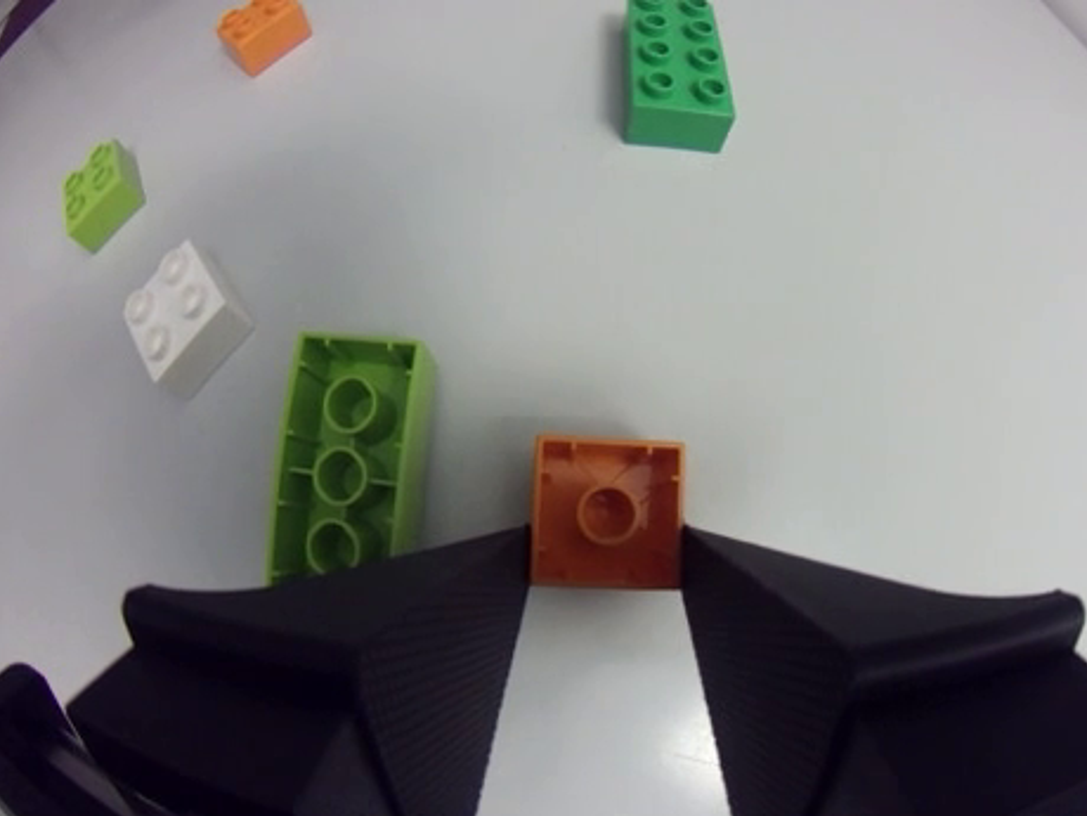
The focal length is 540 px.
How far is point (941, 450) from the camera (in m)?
0.145
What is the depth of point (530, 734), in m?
0.116
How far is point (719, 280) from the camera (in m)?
0.149
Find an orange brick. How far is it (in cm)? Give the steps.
Position in the image: (610, 483)
Opposite edges: (532, 509), (681, 515)
Size in the image = √((681 - 532)² + (515 - 509)²) = 149 px
Physical size ≈ 3.1 cm
Depth = focal length × physical size / size in the image = 540 × 3.1 / 149 = 11.2 cm
